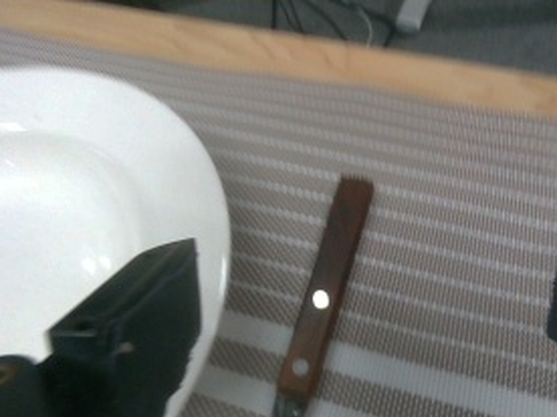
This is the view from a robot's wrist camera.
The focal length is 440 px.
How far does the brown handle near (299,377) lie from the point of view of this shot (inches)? 6.2 inches from the camera.
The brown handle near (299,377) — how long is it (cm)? close to 9.6 centimetres
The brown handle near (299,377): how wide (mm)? Maybe 13 millimetres.
